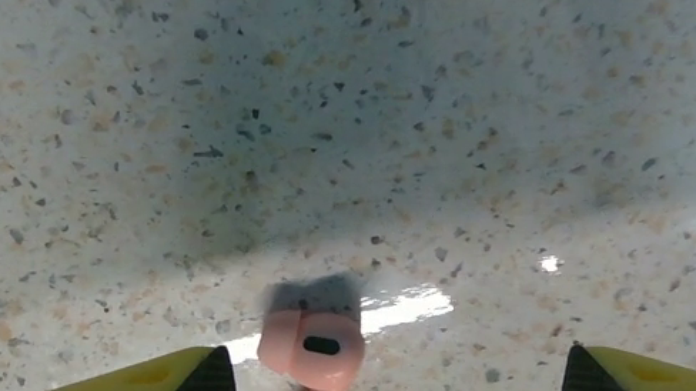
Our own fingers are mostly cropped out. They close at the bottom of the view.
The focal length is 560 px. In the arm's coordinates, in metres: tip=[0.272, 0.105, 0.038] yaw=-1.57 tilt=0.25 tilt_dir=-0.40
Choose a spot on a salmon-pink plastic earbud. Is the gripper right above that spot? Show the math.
Salmon-pink plastic earbud: at (310, 347)
Where the gripper would land: (384, 298)
Gap right in the image ≈ -0.015 m
Gap up in the image ≈ -0.004 m
Image right, in the arm's axes = (cos(yaw), sin(yaw)) = (cos(-1.57), sin(-1.57)) = (0.001, -1.000)
Image up, in the arm's axes = (-sin(yaw), cos(yaw)) = (1.000, 0.001)
Move = gap right × image right + gap up × image up = -0.015 × (0.001, -1.000) + (-0.004) × (1.000, 0.001) = (-0.004, 0.015) m
New position = tip + move = (0.272, 0.105) + (-0.004, 0.015) = (0.268, 0.120) m
Distance to move = √((-0.004)² + 0.015²) = 0.016 m
Lined up (within 0.02 m)? 0.016 < 0.02, so yes
